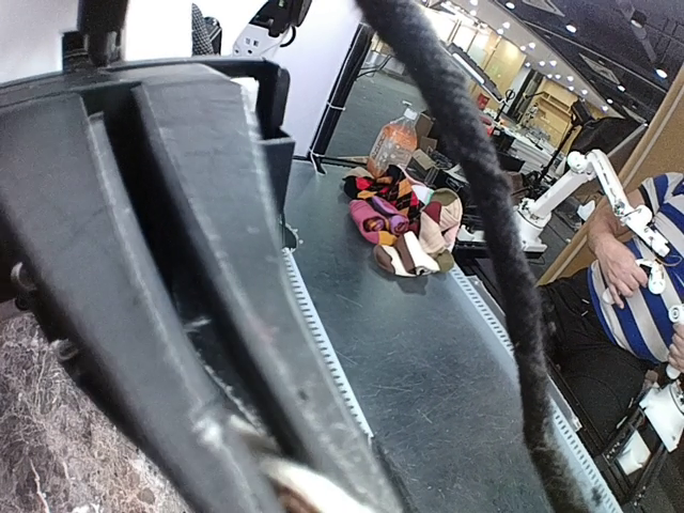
Operator: Estimate the real-world distance between the point at (x=570, y=33) and the point at (x=372, y=372). Measure in m. Roughly is fine. Digits only.
Robot: 4.97
Operator: Estimate the real-world distance between the point at (x=386, y=177) and the point at (x=370, y=397). Measure in m. Roughly is fine. Digits only.
Robot: 0.49
Operator: Estimate the real-world distance between the point at (x=390, y=404) and the point at (x=114, y=471). Measure in m. Roughly is fine. Digits only.
Robot: 0.33
Operator: Give the depth of the point at (x=386, y=177) relative to the camera. Measure in m. Roughly is fine. Digits only.
Robot: 0.78
Operator: What's the camera's distance to the point at (x=114, y=471)? Measure in m. Roughly is fine. Digits only.
Robot: 0.26
